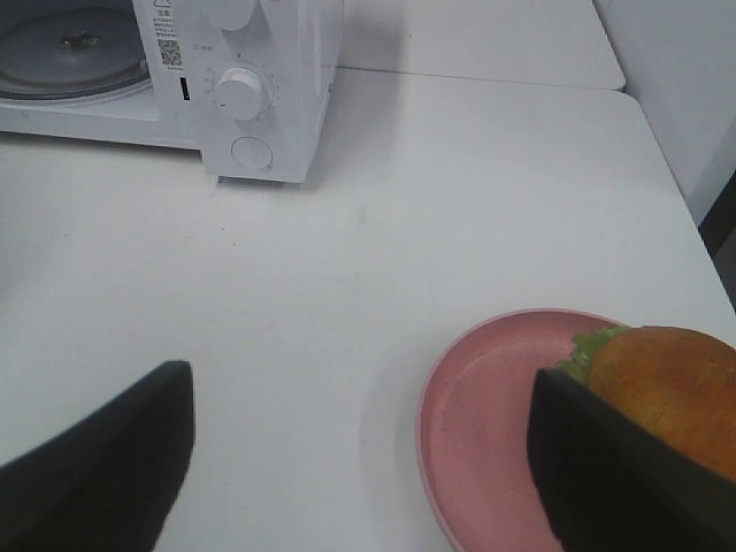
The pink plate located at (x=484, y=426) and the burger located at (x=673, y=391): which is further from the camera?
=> The pink plate sits farther back.
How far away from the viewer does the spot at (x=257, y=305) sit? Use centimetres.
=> Around 44.1 centimetres.
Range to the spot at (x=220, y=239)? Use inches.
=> About 19.2 inches from the camera.
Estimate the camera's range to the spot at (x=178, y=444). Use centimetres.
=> Its depth is about 10.7 centimetres.
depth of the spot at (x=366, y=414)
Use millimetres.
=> Its depth is about 383 millimetres.
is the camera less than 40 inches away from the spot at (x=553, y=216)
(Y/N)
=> Y
